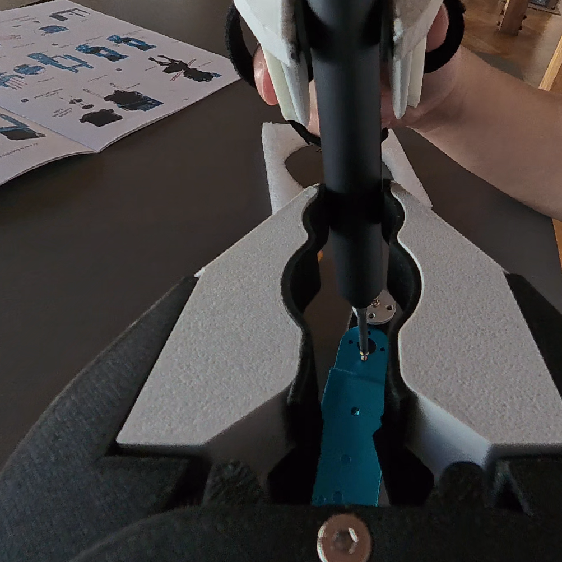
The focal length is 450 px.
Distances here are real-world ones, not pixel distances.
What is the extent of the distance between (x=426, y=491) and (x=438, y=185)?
24.1 cm

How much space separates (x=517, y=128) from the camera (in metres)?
0.272

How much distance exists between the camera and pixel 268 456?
78 mm

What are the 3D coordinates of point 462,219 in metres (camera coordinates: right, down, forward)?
(0.142, -0.049, 0.326)

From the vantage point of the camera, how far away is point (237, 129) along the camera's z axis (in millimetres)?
394

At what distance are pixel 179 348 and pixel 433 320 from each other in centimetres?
4.6

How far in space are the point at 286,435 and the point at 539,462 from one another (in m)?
0.038

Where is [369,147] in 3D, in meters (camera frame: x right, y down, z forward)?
(0.024, -0.036, 0.113)

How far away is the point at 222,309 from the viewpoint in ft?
0.301

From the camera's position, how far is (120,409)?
0.077 metres

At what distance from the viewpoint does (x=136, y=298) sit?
27.1 centimetres

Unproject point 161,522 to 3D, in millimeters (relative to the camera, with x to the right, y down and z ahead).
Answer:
(-13, 27, 59)

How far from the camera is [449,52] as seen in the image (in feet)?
0.525

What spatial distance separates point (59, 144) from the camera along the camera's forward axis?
0.353 meters

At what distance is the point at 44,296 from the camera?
270 millimetres
